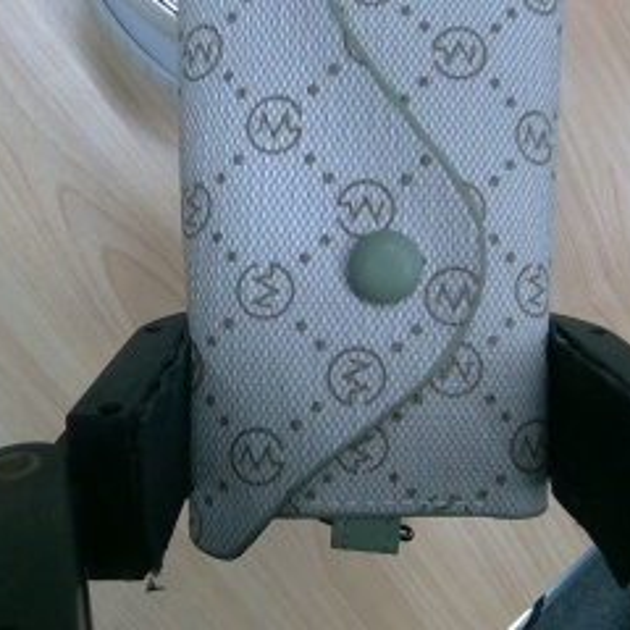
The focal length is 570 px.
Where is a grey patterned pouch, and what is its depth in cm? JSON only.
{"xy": [366, 263], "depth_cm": 7.3}
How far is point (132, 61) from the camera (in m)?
0.221
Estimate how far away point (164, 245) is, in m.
0.230
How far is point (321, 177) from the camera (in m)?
0.075
